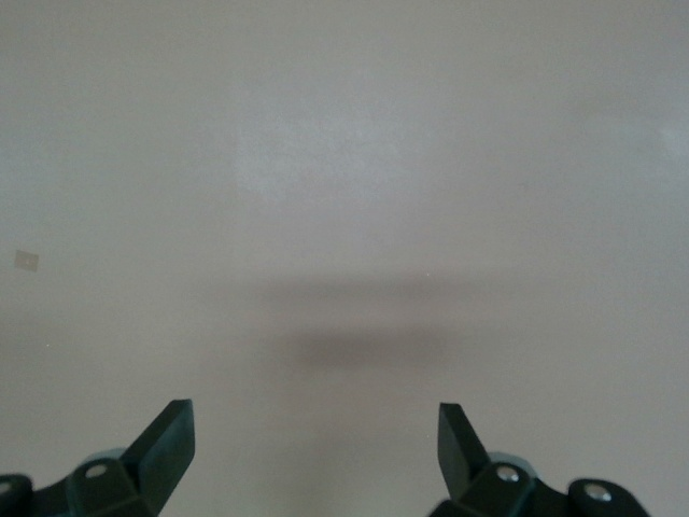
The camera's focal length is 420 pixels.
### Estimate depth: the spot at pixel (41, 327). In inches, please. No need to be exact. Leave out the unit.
22

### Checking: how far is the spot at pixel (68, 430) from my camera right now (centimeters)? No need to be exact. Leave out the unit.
57

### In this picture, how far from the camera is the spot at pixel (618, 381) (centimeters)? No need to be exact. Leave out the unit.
57

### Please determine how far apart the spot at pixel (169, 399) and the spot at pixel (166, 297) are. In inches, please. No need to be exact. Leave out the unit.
6

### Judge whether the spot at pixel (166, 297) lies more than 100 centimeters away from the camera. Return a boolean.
false

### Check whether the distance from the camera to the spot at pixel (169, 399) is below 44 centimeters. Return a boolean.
false

